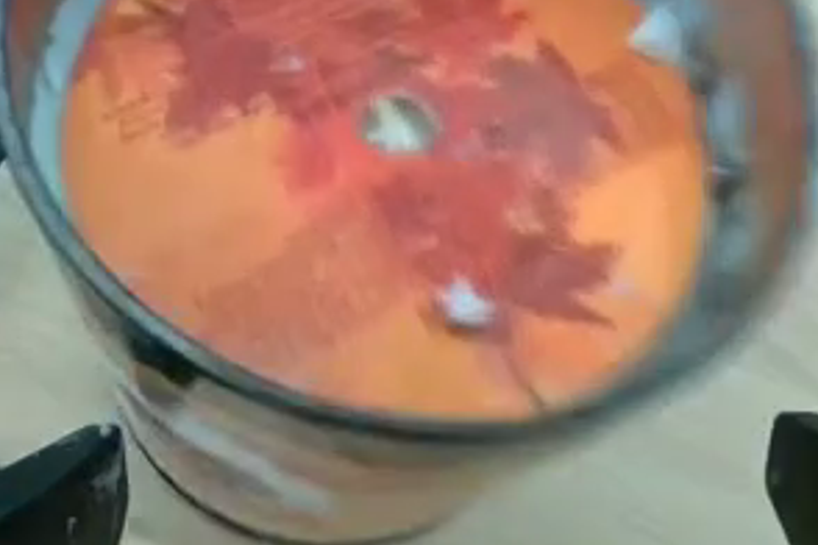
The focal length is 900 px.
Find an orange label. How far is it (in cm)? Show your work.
Pixel: (385, 145)
Edges: (86, 45), (695, 248)
Size in the image = √((695 − 86)² + (248 − 45)²) = 642 px
True size ≈ 6.3 cm
Depth = focal length × true size ÷ size in the image = 900 × 6.3 ÷ 642 = 8.8 cm
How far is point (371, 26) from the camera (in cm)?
9.5
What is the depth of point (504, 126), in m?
0.093
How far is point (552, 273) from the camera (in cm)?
8.7
